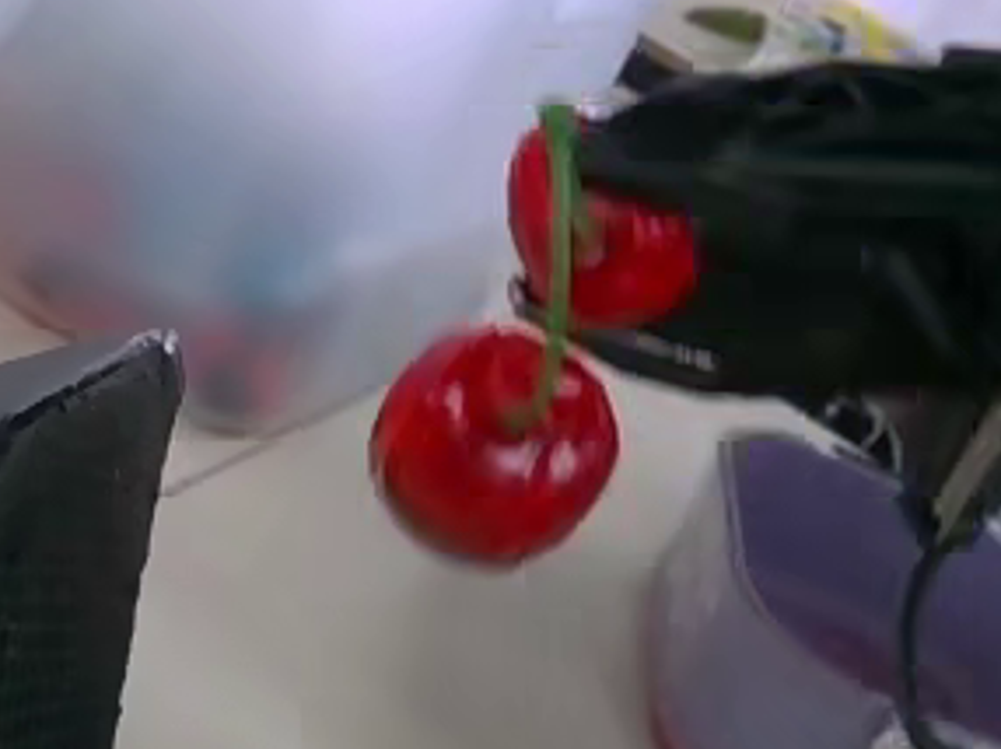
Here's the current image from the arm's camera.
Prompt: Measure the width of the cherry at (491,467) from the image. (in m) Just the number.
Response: 0.025

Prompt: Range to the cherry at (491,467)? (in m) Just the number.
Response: 0.144

